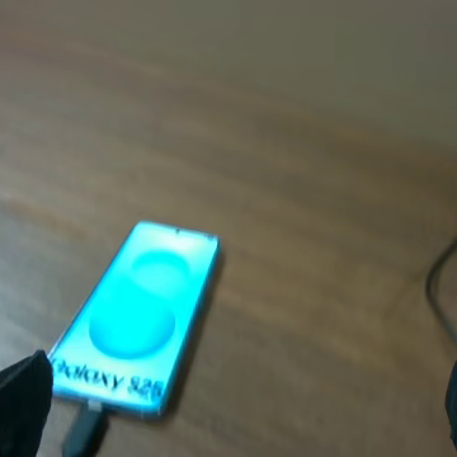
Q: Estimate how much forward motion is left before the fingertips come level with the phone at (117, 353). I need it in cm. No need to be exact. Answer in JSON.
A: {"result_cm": 11}
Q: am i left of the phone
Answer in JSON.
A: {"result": false}
